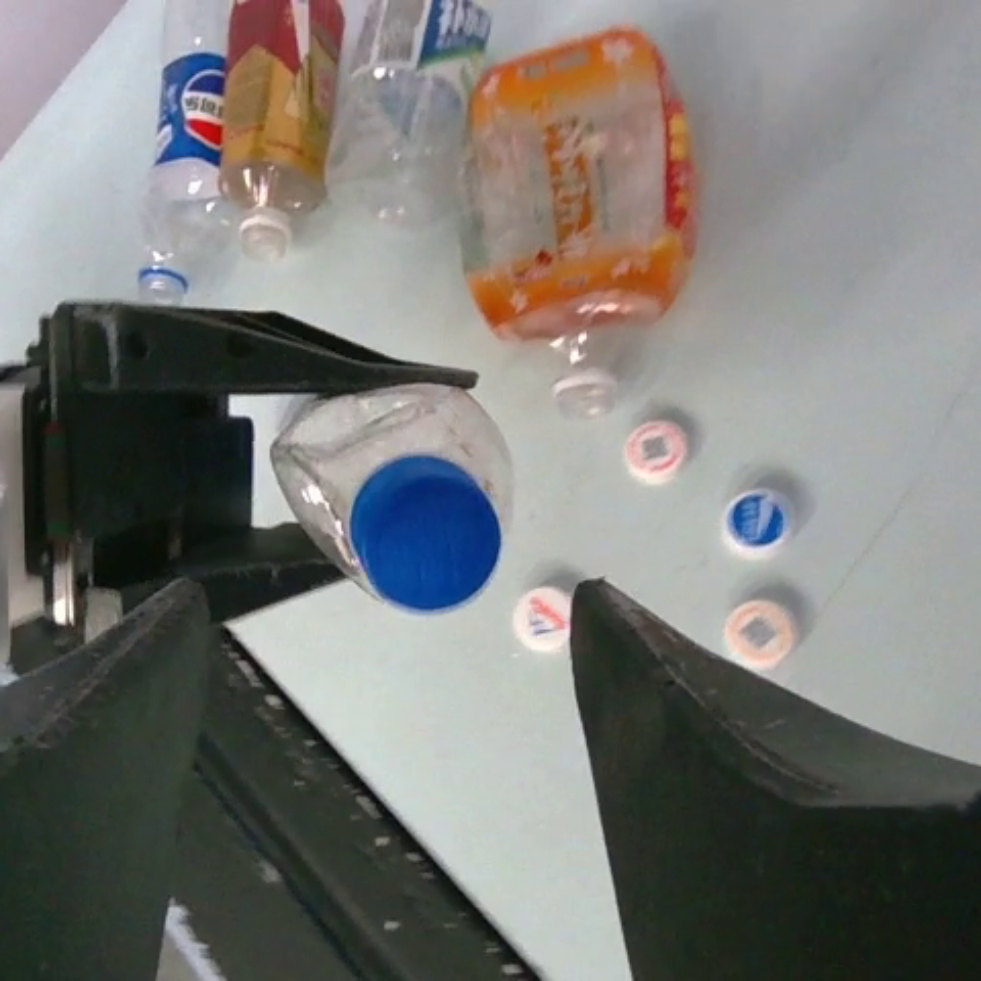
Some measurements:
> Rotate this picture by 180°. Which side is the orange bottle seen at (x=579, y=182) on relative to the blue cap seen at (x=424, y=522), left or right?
left
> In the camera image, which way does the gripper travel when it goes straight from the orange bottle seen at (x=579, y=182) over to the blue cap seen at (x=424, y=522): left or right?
left
